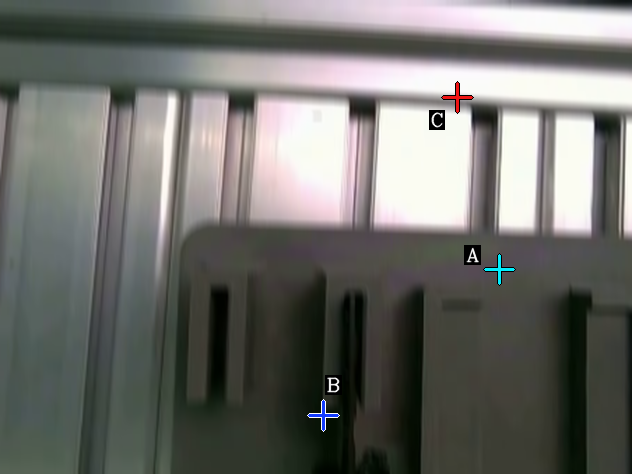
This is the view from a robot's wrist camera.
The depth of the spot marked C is 7.1 inches.
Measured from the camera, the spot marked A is 6.8 inches away.
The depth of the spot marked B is 6.6 inches.
